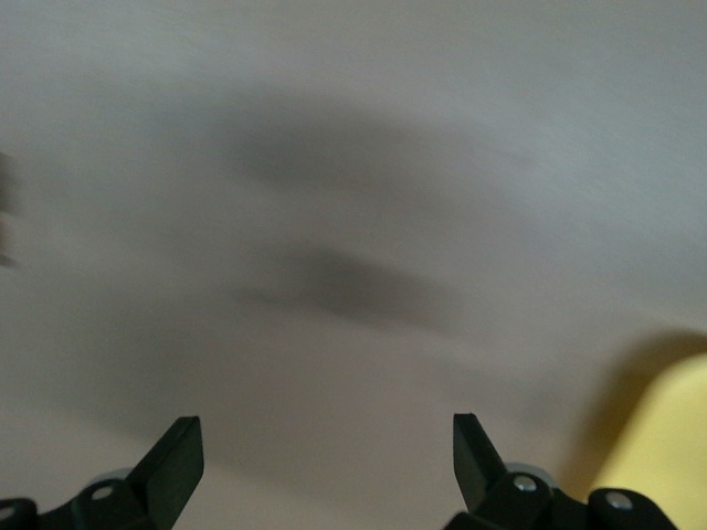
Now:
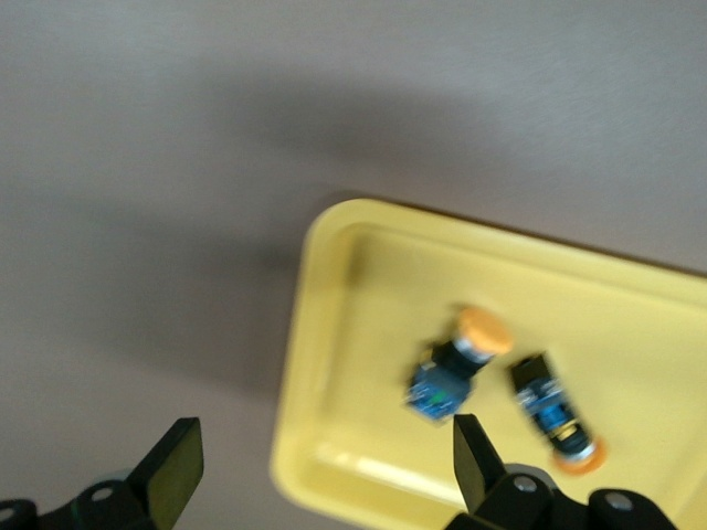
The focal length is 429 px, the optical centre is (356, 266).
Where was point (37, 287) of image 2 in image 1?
[216, 399]
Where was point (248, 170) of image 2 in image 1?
[561, 299]
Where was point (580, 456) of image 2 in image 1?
out of view
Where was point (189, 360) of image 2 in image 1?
[404, 503]
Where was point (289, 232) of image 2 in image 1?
[595, 375]
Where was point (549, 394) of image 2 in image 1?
out of view
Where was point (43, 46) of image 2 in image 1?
[320, 129]
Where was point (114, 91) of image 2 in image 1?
[402, 188]
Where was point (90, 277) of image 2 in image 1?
[295, 396]
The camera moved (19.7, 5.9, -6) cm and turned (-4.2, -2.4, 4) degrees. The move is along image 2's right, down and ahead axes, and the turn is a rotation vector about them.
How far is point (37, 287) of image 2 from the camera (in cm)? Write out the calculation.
In image 1: (216, 399)
Lens distortion: small
Without the rotation = (216, 399) rotated by (4.2, 2.4, -4) degrees = (246, 372)
Shift in x = 246 − 37 = 209 px
Pixels from centre = 246 − 356 = -110 px
Depth = (focal length × move right − pixels from centre × move ahead) / shift = (429 × 19.7 − (-110) × (-6)) / 209 = (8451.3 − 660) / 209 = 7791.3 / 209 = 37.3 cm
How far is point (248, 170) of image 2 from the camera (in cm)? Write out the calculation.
In image 1: (561, 299)
Lens distortion: small
Without the rotation = (561, 299) rotated by (4.2, 2.4, -4) degrees = (584, 253)
Shift in x = 584 − 248 = 336 px
Pixels from centre = 584 − 356 = 228 px
Depth = (focal length × move right − pixels from centre × move ahead) / shift = (429 × 19.7 − 228 × (-6)) / 336 = (8451.3 − (-1368)) / 336 = 9819.3 / 336 = 29.2 cm
